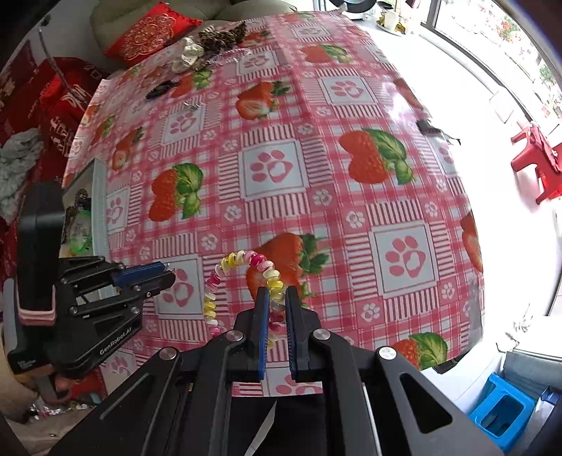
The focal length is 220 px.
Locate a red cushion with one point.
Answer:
[151,31]

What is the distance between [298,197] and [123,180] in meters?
0.28

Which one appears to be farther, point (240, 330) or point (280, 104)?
point (280, 104)

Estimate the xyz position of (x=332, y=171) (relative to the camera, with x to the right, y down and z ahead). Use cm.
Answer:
(6.2, -7.5, 22.1)

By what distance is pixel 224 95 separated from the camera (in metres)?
0.28

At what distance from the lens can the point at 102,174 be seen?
27.7 cm

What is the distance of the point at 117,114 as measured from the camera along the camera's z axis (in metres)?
0.34

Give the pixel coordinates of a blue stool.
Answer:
[498,410]

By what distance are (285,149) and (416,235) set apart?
17.6cm

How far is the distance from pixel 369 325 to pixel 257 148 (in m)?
0.23

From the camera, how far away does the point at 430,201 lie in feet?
0.65

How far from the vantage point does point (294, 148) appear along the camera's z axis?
23.6 cm

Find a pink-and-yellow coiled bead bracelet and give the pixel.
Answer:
[242,259]

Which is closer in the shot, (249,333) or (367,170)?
(249,333)

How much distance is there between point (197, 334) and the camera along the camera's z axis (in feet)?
0.69

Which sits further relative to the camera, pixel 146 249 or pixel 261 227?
pixel 146 249

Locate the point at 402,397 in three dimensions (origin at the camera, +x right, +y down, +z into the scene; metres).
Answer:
(0.036, 0.045, 0.040)

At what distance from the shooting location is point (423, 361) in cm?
16.3

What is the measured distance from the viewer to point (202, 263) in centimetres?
22.6

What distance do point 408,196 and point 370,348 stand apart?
0.544 ft
